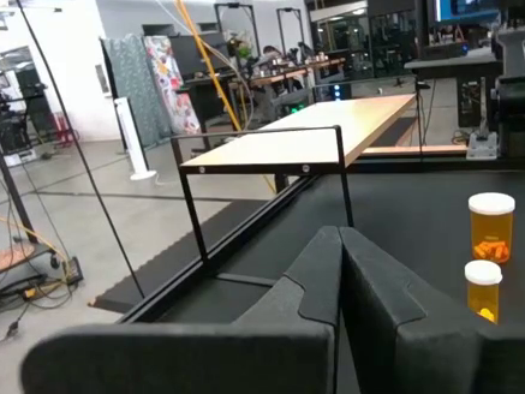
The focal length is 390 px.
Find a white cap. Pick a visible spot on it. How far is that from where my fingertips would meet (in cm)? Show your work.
Where the fingertips would meet: at (336, 250), depth ≈ 11.0 cm
White cap: at (487, 203), depth ≈ 41.6 cm
Forward = object depth − fingertip depth = 41.6 − 11.0 = 30.6 cm
Right of the fingertips ≈ 19.0 cm
Down from the fingertips ≈ 0.4 cm
Total distance = √(forward² + right² + down²) = √(30.6² + 19.0² + 0.4²) = 36.0 cm
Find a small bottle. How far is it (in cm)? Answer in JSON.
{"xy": [482, 269], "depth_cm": 31.5}
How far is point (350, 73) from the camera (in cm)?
485.1
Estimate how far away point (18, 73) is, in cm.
490.7
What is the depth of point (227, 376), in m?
0.04
